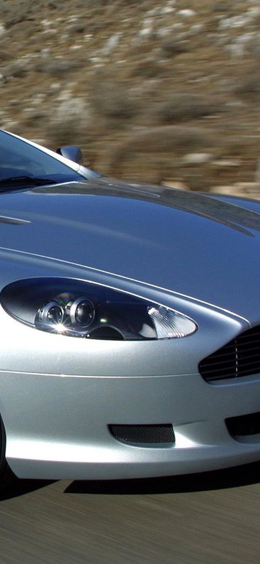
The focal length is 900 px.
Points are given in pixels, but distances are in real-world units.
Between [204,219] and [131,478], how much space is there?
47.5 inches

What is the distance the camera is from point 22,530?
2.72 meters

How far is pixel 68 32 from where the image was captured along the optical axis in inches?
734

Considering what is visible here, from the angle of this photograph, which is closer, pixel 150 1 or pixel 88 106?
pixel 88 106

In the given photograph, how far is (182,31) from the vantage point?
13.8m

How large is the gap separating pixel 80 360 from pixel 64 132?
6389mm

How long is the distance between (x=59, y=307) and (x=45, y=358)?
0.16 m

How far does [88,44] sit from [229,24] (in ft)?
12.8

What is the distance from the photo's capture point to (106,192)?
3.95 meters

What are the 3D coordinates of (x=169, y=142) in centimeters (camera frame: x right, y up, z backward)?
(32, 116, -745)

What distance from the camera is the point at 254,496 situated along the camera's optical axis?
2.84 m

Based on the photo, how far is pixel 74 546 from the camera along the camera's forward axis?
103 inches

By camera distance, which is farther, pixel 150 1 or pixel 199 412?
pixel 150 1

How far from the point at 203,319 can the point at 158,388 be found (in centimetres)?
26

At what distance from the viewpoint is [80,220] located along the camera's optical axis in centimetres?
339

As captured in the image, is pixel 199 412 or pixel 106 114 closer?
pixel 199 412

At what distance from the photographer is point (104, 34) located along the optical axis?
17.0m

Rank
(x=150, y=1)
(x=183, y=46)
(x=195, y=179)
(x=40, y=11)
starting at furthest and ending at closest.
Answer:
(x=40, y=11)
(x=150, y=1)
(x=183, y=46)
(x=195, y=179)

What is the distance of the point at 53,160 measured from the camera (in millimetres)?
4596

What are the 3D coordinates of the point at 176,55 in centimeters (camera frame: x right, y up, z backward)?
(63, 306, -1212)

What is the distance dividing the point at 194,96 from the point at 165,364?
6460 mm

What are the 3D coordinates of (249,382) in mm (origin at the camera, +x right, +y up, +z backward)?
(354, -297, -2679)

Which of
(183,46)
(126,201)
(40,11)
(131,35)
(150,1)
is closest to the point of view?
(126,201)
